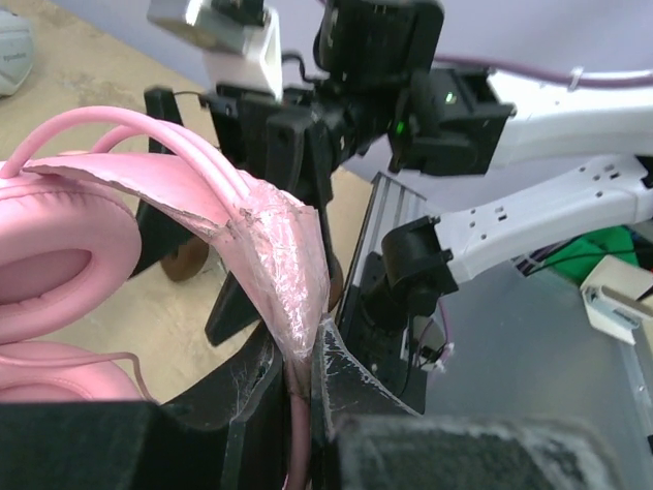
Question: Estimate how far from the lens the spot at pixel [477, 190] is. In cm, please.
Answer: around 76.0 cm

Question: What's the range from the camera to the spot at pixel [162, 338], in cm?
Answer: around 43.5 cm

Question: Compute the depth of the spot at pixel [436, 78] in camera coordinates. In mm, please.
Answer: around 315 mm

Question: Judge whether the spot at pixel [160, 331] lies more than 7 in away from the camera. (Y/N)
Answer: Y

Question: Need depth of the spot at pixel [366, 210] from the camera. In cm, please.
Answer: around 70.9 cm

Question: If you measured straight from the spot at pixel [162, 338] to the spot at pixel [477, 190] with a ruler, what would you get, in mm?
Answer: around 562 mm

